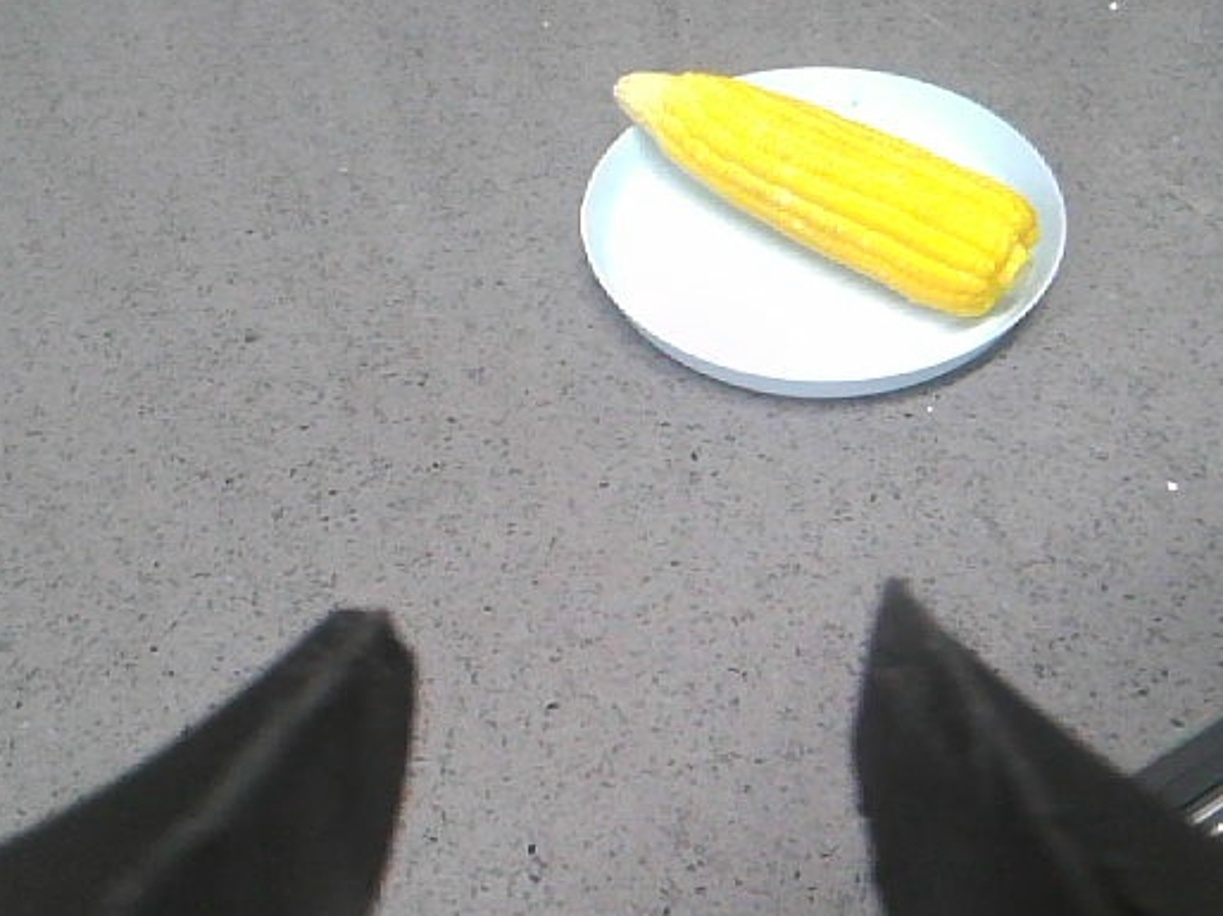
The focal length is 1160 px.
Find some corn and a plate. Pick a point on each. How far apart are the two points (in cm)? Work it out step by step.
Corn: at (931, 229), depth ≈ 40.8 cm
Plate: at (741, 303), depth ≈ 44.0 cm
Difference across the image ≈ 6.7 cm
Depth difference = 44.0 - 40.8 = 3.2 cm
Straight-line distance = √(difference across the image² + depth difference²) = √(6.7² + 3.2²) = 7.4 cm
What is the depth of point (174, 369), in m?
0.444
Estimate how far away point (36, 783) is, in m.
0.340
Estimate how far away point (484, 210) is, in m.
0.491
